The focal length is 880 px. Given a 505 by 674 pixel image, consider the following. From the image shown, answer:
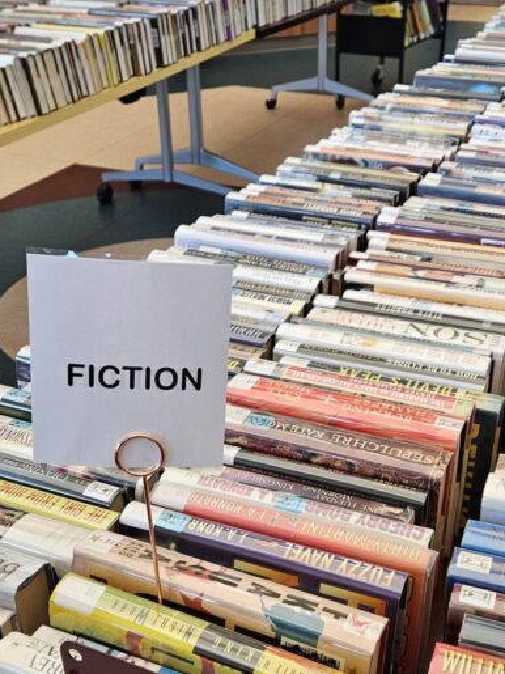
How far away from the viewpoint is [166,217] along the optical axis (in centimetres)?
456

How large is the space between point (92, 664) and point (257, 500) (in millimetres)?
327

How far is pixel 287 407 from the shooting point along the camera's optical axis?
1191 mm

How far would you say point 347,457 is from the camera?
1.07 meters

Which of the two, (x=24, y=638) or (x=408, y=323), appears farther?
(x=408, y=323)

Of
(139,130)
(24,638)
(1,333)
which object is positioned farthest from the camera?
(139,130)

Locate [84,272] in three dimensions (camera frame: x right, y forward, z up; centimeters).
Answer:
(-15, 81, 6)

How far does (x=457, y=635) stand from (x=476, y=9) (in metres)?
9.44

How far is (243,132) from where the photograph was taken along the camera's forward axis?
234 inches

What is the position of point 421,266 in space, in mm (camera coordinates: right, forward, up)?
(298, 1553, 122)

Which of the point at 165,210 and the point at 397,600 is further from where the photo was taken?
the point at 165,210

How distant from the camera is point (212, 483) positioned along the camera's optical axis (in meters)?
1.02

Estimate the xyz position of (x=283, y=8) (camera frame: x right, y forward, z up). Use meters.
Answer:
(0.16, 4.67, 1.65)

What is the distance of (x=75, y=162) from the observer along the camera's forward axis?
17.8ft

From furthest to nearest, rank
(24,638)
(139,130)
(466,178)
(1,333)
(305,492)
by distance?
(139,130)
(1,333)
(466,178)
(305,492)
(24,638)

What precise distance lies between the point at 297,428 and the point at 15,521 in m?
0.37

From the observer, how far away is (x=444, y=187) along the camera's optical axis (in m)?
1.87

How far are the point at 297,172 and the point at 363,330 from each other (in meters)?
0.72

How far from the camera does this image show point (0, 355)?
333 cm

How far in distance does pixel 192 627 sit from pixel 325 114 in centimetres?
580

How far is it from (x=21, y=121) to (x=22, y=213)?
154cm

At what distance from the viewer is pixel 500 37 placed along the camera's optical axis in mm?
3245

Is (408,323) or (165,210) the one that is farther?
(165,210)
